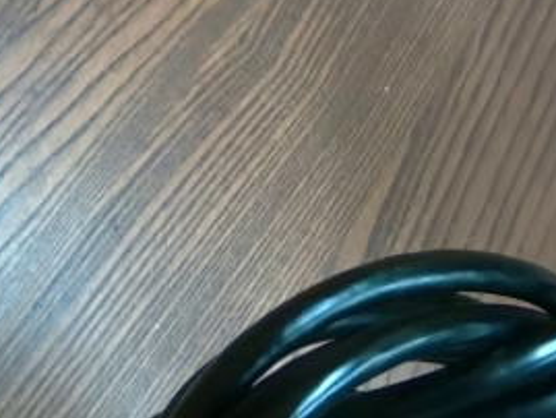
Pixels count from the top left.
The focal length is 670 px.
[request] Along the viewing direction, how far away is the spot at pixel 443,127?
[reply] about 0.342m
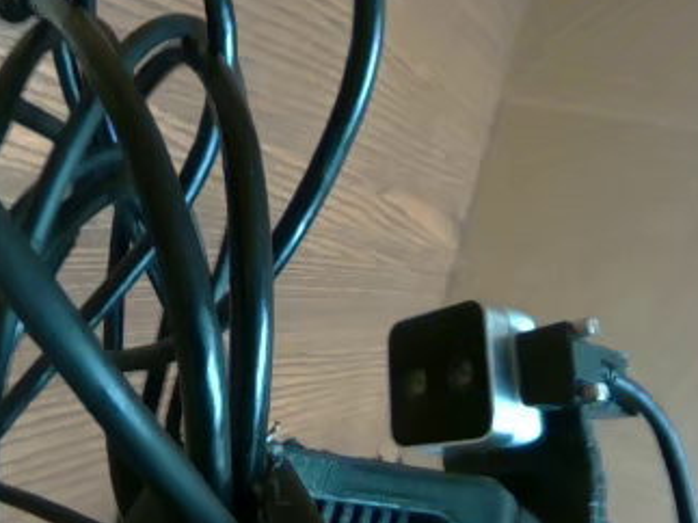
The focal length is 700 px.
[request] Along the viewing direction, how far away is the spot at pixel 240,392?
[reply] about 0.080m
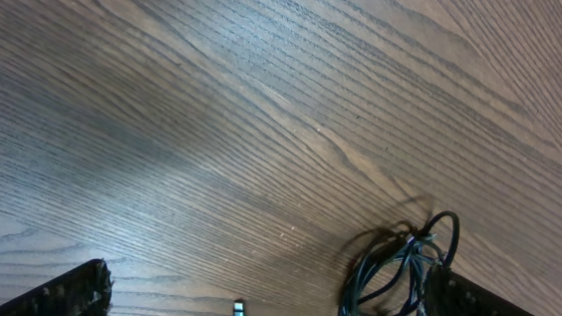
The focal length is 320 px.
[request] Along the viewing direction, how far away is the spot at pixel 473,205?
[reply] about 0.336m
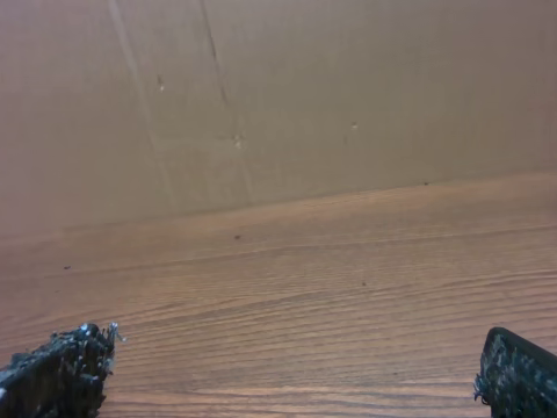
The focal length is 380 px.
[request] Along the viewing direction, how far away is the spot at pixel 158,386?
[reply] about 0.340m
